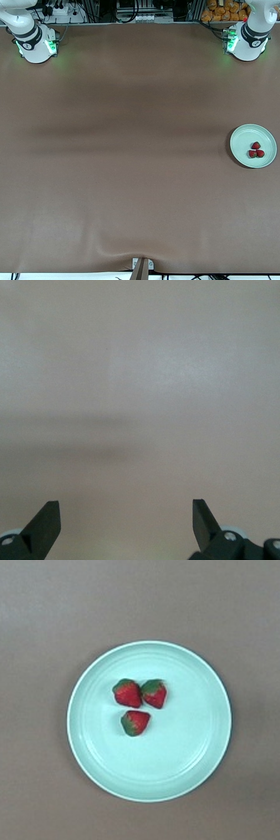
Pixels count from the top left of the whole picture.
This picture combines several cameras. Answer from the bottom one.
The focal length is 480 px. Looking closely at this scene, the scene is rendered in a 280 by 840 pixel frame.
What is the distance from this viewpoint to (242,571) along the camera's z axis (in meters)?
0.596

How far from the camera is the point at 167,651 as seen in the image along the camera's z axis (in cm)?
59.0

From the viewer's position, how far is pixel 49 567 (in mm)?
589

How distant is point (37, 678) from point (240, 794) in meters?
0.300

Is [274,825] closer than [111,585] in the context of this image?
No

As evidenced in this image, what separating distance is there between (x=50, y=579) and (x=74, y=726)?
0.181 meters

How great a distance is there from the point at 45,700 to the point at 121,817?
183 millimetres

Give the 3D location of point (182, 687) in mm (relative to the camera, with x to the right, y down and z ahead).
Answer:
(52, -15, 605)

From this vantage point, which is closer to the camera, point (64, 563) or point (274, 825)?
point (64, 563)

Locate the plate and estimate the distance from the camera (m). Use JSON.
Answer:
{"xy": [188, 749], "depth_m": 0.612}

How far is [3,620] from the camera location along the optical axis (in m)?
0.595

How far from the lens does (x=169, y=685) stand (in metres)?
0.605

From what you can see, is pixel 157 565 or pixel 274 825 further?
pixel 274 825

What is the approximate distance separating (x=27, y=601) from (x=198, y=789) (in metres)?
0.320

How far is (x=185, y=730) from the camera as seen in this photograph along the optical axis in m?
0.611

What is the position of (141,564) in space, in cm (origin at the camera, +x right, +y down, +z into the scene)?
(0.1, -16.2, 59.2)

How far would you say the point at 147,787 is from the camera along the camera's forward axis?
2.002ft

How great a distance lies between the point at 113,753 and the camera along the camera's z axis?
0.613m
